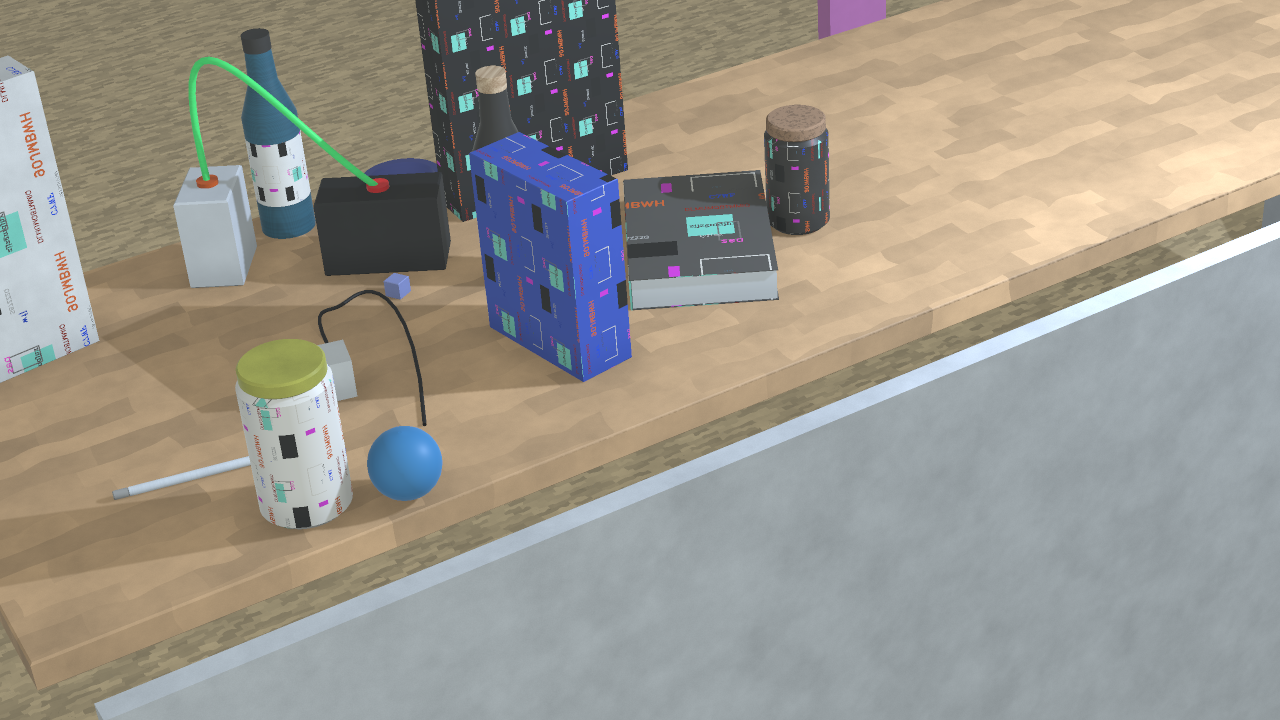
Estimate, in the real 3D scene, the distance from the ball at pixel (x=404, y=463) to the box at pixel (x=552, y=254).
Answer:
about 0.26 m
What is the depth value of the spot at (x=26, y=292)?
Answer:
about 2.01 m
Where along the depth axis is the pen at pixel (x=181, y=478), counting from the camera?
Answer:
about 1.86 m
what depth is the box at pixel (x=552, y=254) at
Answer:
about 1.91 m
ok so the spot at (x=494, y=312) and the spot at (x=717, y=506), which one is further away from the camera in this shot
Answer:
the spot at (x=494, y=312)
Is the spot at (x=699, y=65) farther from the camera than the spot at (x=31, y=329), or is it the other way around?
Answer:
the spot at (x=699, y=65)
